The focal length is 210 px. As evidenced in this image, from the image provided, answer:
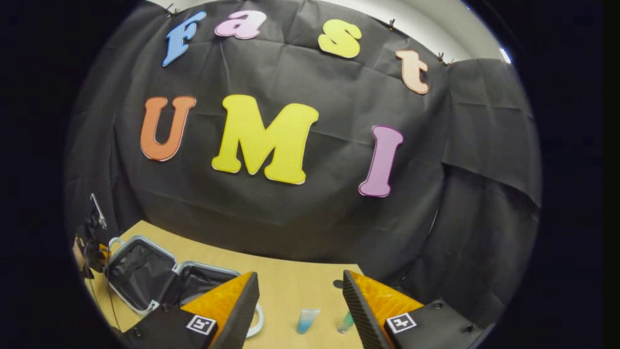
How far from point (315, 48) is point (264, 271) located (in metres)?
1.089

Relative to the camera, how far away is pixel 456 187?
35.28 inches

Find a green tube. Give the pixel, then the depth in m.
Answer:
(346,322), 0.428 m

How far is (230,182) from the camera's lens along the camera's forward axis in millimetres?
768

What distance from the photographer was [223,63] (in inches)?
27.90

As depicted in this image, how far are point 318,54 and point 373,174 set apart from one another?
62.8cm

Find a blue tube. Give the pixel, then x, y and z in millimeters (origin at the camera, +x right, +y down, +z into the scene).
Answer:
(307, 319), at (1, 415, 403)

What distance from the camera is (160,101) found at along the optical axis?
2.316ft

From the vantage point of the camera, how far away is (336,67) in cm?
77.4

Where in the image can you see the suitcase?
(150,270)

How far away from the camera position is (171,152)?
0.744 meters

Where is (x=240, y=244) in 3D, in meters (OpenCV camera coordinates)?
(-0.303, 0.337, 0.815)

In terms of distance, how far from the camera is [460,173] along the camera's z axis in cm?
89.0

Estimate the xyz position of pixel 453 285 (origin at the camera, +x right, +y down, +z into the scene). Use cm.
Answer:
(75.0, 58.9, 70.7)

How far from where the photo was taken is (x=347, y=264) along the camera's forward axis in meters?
0.903

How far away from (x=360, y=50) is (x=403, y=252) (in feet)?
3.834

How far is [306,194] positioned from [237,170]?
0.291m
